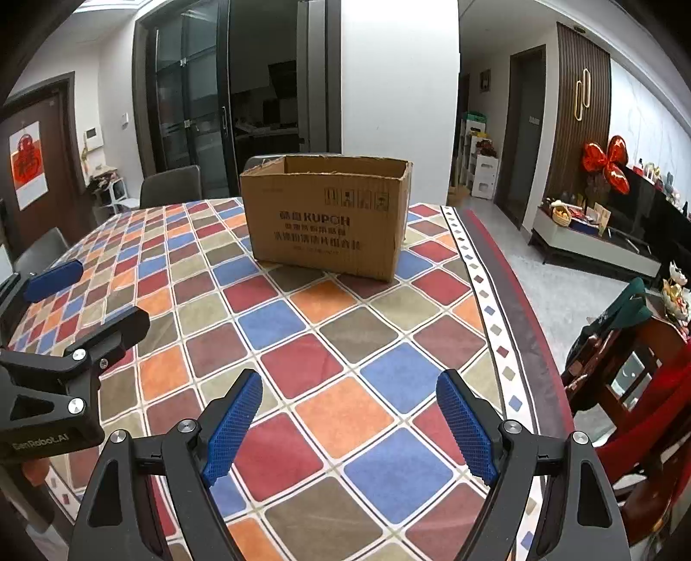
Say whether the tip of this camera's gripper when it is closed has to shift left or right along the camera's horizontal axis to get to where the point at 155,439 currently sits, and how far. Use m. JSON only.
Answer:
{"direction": "left", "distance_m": 0.064}

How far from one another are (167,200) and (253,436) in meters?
1.027

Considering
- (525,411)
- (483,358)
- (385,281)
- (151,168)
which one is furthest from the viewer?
(151,168)

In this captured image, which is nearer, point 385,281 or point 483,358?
point 483,358

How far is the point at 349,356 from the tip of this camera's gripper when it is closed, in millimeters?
150

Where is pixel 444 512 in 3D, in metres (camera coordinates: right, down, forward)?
(0.074, 0.168, 0.148)

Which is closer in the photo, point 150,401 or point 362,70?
point 150,401

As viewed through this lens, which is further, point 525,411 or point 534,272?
point 534,272

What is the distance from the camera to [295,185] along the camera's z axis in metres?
0.319

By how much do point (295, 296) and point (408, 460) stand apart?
24.7 centimetres

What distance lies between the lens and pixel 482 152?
278.6 cm

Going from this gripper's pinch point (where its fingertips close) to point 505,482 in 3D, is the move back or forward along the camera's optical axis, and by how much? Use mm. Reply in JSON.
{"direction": "back", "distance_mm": 81}

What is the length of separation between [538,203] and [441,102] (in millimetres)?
1545

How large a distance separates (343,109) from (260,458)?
1444mm

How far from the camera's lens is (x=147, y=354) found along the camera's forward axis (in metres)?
0.266

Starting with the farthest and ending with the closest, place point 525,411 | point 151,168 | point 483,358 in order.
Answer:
point 151,168 > point 483,358 > point 525,411

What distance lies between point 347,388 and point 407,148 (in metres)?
1.329

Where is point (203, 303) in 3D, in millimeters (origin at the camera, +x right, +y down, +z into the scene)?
(-211, 9, 344)

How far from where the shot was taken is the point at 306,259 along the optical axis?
0.391m

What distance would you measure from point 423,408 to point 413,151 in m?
1.340

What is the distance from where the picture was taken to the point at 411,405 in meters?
0.231

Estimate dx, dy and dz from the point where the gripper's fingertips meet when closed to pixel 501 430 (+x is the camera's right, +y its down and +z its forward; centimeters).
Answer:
(4.8, 0.7, -6.1)

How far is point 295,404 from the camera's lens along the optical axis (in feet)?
0.760

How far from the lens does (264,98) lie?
9.108ft

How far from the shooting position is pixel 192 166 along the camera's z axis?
0.793 m

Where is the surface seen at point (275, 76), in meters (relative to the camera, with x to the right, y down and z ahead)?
(-0.983, -2.954, 2.530)

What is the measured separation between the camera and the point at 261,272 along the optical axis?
1.319ft
